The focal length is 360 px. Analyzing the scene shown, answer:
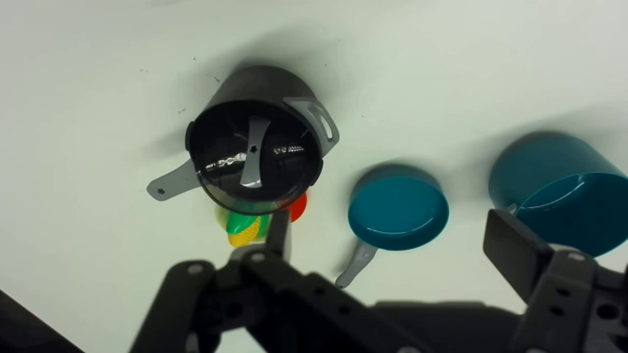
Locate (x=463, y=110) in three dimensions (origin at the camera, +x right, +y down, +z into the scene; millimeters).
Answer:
(149, -69, 365)

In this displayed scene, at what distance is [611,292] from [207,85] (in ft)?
1.18

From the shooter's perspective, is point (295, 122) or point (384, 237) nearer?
point (295, 122)

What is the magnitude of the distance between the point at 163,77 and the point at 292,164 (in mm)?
174

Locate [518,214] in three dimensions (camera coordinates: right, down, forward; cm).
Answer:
(23.0, 4.2, 40.9)

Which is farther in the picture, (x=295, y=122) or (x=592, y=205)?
(x=592, y=205)

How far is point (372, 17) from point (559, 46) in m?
0.17

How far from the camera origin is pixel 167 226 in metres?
0.50

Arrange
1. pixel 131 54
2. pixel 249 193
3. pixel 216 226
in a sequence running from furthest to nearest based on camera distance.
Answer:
pixel 216 226, pixel 131 54, pixel 249 193

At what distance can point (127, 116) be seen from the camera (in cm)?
40.5

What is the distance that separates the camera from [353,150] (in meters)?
0.40

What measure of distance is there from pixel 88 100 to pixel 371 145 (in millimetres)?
316

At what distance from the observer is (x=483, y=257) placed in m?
0.47

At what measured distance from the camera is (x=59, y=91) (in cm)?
39.5

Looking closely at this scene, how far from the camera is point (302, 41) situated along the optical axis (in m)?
0.34

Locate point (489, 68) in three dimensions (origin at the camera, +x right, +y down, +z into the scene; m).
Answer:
(0.164, -0.103, 0.340)

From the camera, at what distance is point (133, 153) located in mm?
436

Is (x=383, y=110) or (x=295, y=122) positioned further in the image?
(x=383, y=110)

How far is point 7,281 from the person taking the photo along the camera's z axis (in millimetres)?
605

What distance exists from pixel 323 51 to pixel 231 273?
0.906 feet

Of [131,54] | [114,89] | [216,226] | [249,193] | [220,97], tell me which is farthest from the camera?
[216,226]

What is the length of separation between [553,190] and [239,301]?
15.72 inches

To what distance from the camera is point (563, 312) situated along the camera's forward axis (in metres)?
0.08
